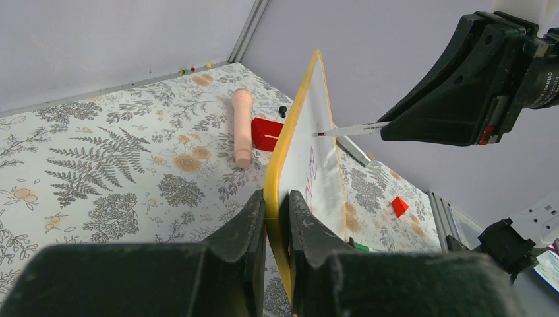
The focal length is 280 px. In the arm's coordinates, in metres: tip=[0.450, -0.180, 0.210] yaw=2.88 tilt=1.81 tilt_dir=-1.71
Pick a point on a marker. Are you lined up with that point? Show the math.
Marker: pixel (364, 129)
Where the gripper would land if lowered straight down: (276, 197)
Gap right in the picture ≈ 0.090 m
Gap up in the picture ≈ 0.135 m
Picture right, in the arm's axes = (cos(yaw), sin(yaw)) = (cos(2.88), sin(2.88)) = (-0.966, 0.259)
Picture up, in the arm's axes = (-sin(yaw), cos(yaw)) = (-0.259, -0.966)
Move = gap right × picture right + gap up × picture up = 0.090 × (-0.966, 0.259) + 0.135 × (-0.259, -0.966) = (-0.122, -0.107) m
New position = tip + move = (0.450, -0.180) + (-0.122, -0.107) = (0.328, -0.287) m
Length of the move = √((-0.122)² + (-0.107)²) = 0.162 m
Lined up (within 0.02 m)? 0.162 ≥ 0.02, so no
